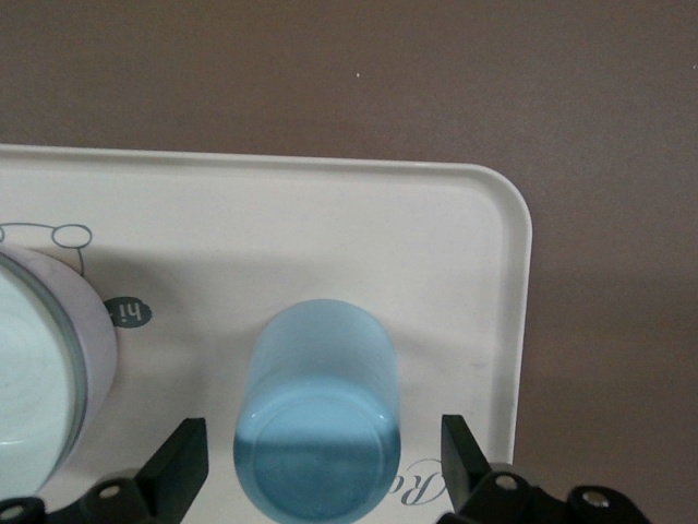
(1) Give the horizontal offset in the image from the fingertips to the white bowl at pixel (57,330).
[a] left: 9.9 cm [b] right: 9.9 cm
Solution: a
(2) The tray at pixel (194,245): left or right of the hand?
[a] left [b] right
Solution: a
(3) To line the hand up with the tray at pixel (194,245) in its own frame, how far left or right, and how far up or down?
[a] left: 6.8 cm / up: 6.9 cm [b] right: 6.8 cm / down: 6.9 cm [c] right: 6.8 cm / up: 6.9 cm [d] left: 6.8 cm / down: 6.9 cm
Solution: a
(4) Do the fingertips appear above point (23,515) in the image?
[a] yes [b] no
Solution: a
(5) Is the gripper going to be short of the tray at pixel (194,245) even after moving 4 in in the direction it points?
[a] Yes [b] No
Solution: b
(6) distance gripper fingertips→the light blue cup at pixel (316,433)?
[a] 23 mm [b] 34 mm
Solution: b
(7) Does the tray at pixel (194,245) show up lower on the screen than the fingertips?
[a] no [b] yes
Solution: a
